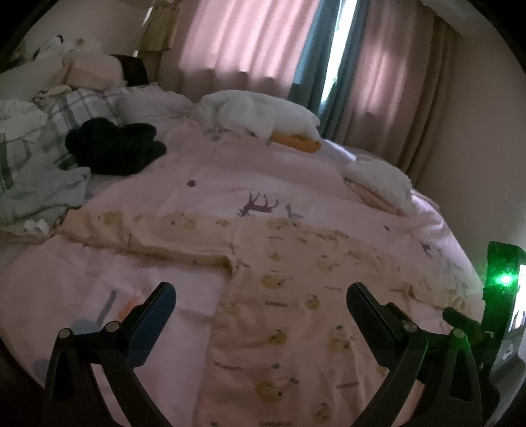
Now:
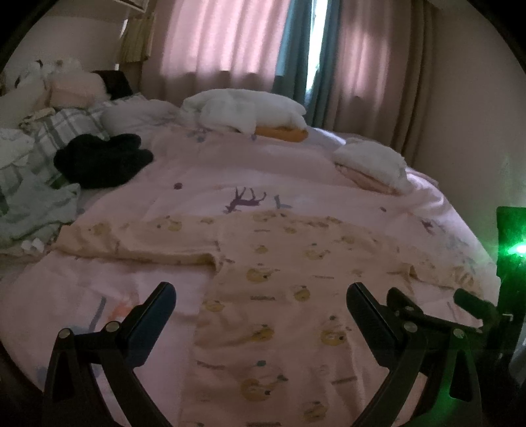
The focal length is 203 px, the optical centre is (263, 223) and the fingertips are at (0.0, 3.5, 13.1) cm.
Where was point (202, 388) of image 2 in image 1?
[220, 388]
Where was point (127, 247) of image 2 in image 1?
[140, 240]
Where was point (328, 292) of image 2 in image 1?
[336, 303]
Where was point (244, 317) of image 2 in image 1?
[260, 321]
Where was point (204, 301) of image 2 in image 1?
[220, 302]
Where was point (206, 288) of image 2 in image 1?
[222, 290]
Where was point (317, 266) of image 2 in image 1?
[327, 278]
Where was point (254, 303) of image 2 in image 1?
[269, 308]
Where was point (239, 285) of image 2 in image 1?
[255, 290]
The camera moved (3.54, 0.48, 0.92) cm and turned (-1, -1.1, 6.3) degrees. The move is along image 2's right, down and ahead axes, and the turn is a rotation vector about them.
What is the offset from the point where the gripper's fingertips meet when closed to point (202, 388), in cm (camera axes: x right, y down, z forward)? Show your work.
In image 1: (220, 388)
Lens distortion: too large to triangulate
Depth ≈ 13.8 cm
Right of the camera ≈ -5.8 cm
Down from the camera ≈ 15.6 cm
Offset = (right, down, depth) - fingertips = (-5.8, 15.6, 13.8) - (0.0, 3.5, 13.1) = (-5.8, 12.1, 0.7) cm
Between the fingers? no
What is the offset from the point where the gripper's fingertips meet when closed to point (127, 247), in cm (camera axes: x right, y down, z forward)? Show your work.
In image 1: (140, 240)
Lens distortion: too large to triangulate
Depth ≈ 25.8 cm
Right of the camera ≈ -20.8 cm
Down from the camera ≈ 3.6 cm
Offset = (right, down, depth) - fingertips = (-20.8, 3.6, 25.8) - (0.0, 3.5, 13.1) = (-20.8, 0.1, 12.7) cm
Between the fingers? no
